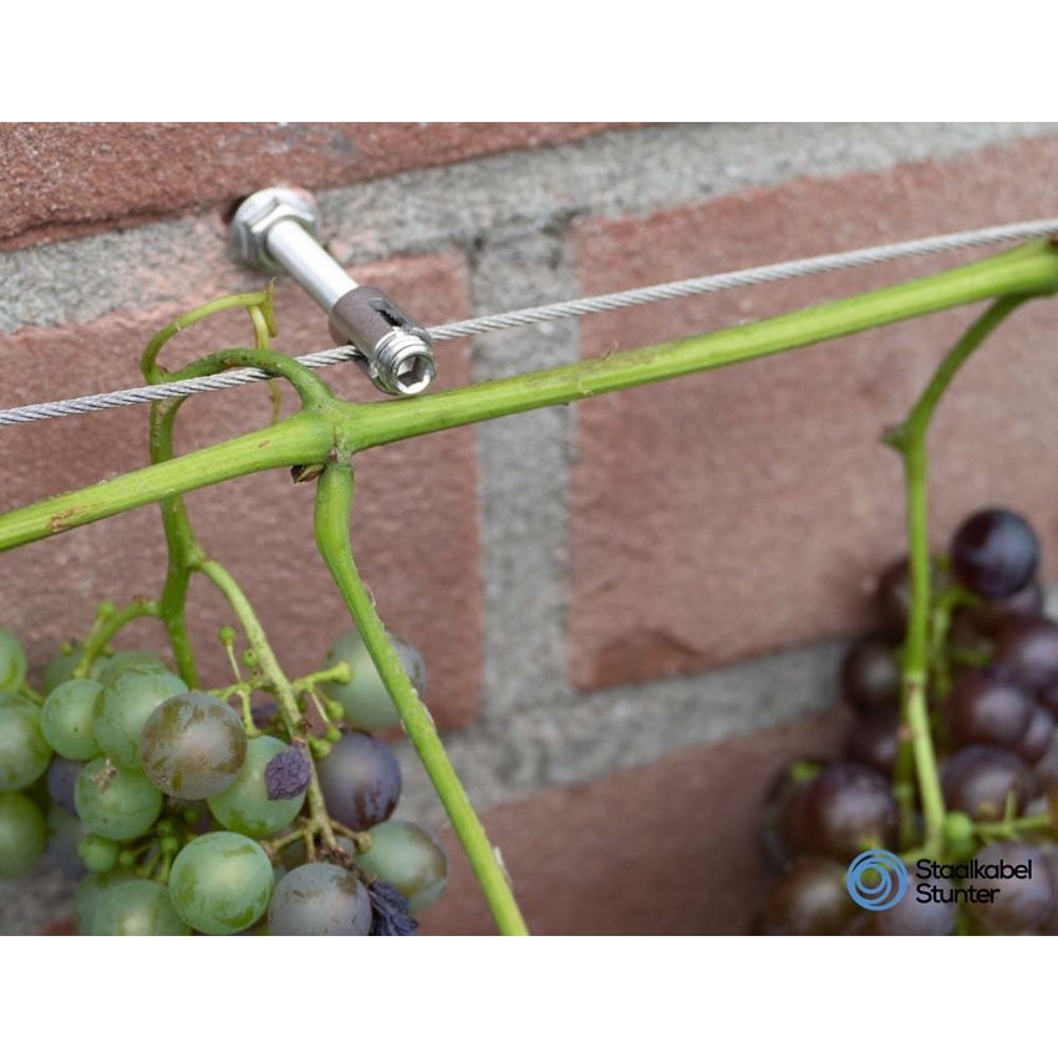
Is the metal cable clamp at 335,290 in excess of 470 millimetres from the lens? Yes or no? no
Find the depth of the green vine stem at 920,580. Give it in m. 0.380
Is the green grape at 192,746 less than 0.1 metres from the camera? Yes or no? no
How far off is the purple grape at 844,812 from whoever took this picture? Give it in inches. 14.8
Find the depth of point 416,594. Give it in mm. 384
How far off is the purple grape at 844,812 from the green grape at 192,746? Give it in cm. 12.5
